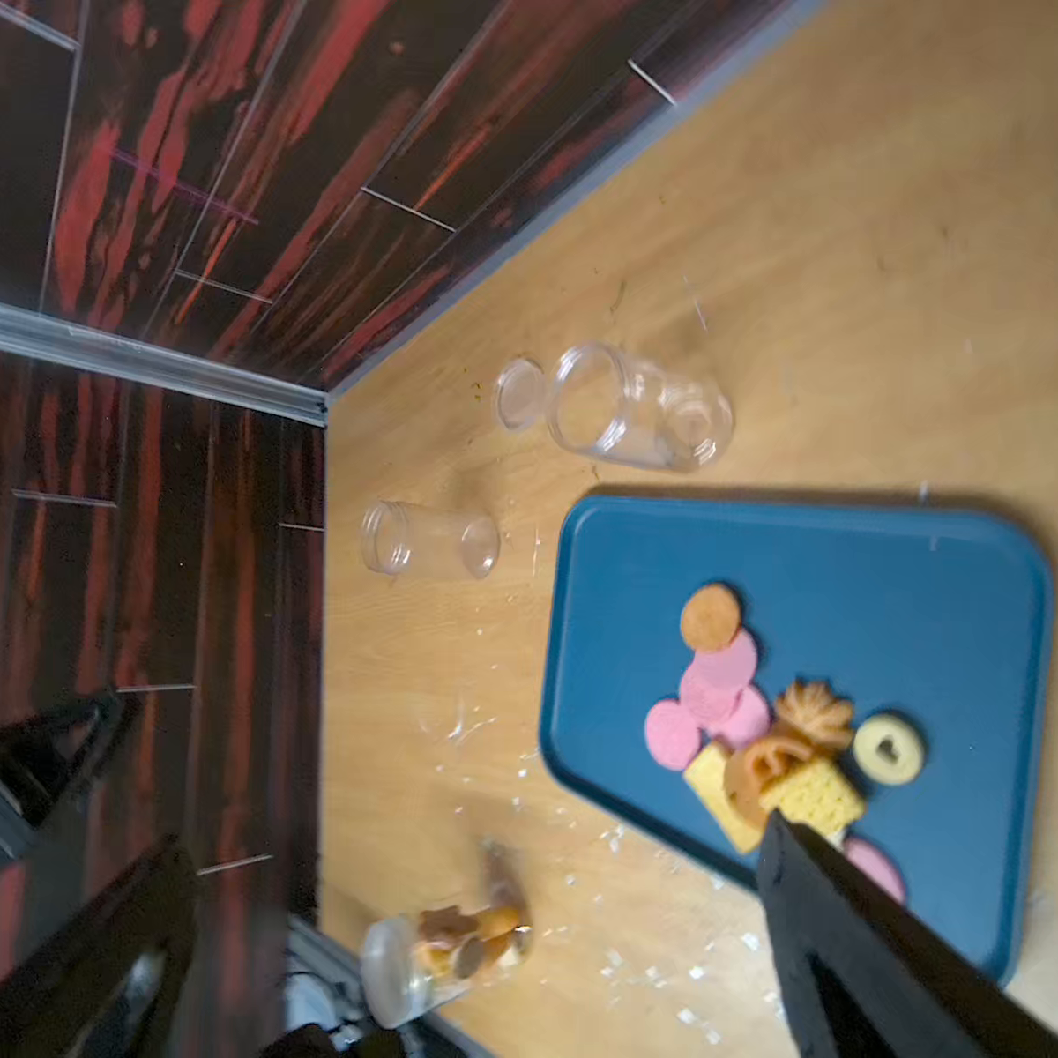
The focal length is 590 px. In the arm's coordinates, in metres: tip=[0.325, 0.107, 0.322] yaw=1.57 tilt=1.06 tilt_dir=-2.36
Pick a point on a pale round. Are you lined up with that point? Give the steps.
Pale round: at (888, 747)
Spot straight below the gripper: (984, 727)
Gap right in the picture ≈ -0.041 m
Gap up in the picture ≈ -0.013 m
Picture right, in the arm's axes = (cos(yaw), sin(yaw)) = (cos(1.57), sin(1.57)) = (0.001, 1.000)
Picture up, in the arm's axes = (-sin(yaw), cos(yaw)) = (-1.000, 0.001)
Move = gap right · picture right + gap up · picture up = -0.041 · (0.001, 1.000) + (-0.013) · (-1.000, 0.001) = (0.013, -0.041) m
New position = tip + move = (0.325, 0.107) + (0.013, -0.041) = (0.338, 0.066) m
Length of the move = √(0.013² + (-0.041)²) = 0.043 m
Lined up (within 0.02 m)? 0.043 ≥ 0.02, so no
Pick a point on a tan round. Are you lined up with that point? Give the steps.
Tan round: at (711, 611)
Spot straight below the gripper: (984, 727)
Gap right in the picture ≈ -0.132 m
Gap up in the picture ≈ 0.058 m
Picture right, in the arm's axes = (cos(yaw), sin(yaw)) = (cos(1.57), sin(1.57)) = (0.001, 1.000)
Picture up, in the arm's axes = (-sin(yaw), cos(yaw)) = (-1.000, 0.001)
Move = gap right · picture right + gap up · picture up = -0.132 · (0.001, 1.000) + 0.058 · (-1.000, 0.001) = (-0.058, -0.132) m
New position = tip + move = (0.325, 0.107) + (-0.058, -0.132) = (0.267, -0.025) m
Length of the move = √((-0.058)² + (-0.132)²) = 0.144 m
Lined up (within 0.02 m)? 0.144 ≥ 0.02, so no
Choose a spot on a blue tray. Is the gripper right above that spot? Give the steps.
Blue tray: at (899, 604)
Spot straight below the gripper: (984, 727)
Gap right in the picture ≈ -0.028 m
Gap up in the picture ≈ 0.057 m
Picture right, in the arm's axes = (cos(yaw), sin(yaw)) = (cos(1.57), sin(1.57)) = (0.001, 1.000)
Picture up, in the arm's axes = (-sin(yaw), cos(yaw)) = (-1.000, 0.001)
Move = gap right · picture right + gap up · picture up = -0.028 · (0.001, 1.000) + 0.057 · (-1.000, 0.001) = (-0.057, -0.028) m
New position = tip + move = (0.325, 0.107) + (-0.057, -0.028) = (0.268, 0.079) m
Length of the move = √((-0.057)² + (-0.028)²) = 0.064 m
Lined up (within 0.02 m)? 0.064 ≥ 0.02, so no
